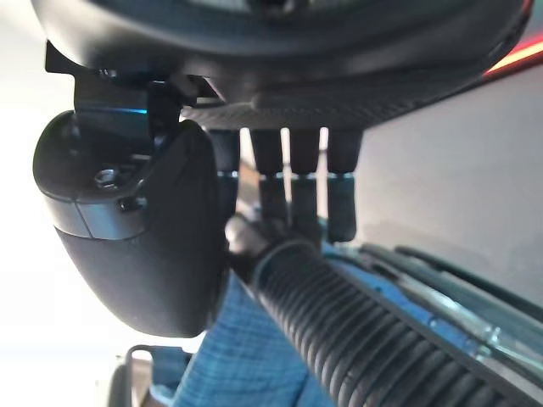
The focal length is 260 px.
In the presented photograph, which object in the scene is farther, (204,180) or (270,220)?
(270,220)

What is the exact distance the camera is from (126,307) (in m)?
0.069

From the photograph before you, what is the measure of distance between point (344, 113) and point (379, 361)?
0.213 ft

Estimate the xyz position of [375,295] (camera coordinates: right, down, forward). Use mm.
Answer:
(25, 20, 61)

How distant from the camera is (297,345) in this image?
0.198ft

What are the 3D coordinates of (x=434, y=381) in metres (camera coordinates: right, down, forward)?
(0.029, 0.030, 0.045)

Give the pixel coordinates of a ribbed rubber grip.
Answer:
(365, 322)

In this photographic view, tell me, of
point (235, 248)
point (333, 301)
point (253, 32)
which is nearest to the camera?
point (253, 32)

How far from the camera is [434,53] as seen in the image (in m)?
0.050

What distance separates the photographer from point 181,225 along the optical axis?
0.205 feet

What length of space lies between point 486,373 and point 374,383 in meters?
0.020

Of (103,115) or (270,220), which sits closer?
(103,115)

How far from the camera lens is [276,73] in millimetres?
48

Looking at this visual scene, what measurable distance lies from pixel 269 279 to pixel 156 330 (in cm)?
3.7

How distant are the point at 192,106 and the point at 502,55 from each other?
0.239 feet

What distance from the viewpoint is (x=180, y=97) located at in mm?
57

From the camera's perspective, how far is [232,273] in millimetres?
92

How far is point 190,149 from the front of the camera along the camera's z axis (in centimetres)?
6.2
